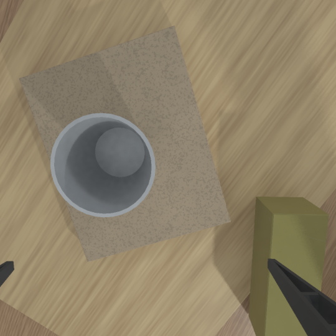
Checking: how far is the cup at column 103, row 165 from my camera right now in cm? Use a full sentence.
In this image, the depth of the cup at column 103, row 165 is roughly 32.9cm.
How far back from the lens is the block at column 294, row 247 in cm? Use a full sentence.
The distance from the camera to the block at column 294, row 247 is 30.8cm.
Report the depth value at the box at column 165, row 118. (Unit: cm) Use a full sentence.
From where the picture was taken, the box at column 165, row 118 is about 32.4cm away.
Is it the case that the point at column 332, row 80 is closer to the camera than the point at column 237, row 324? Answer yes or no.
Yes.
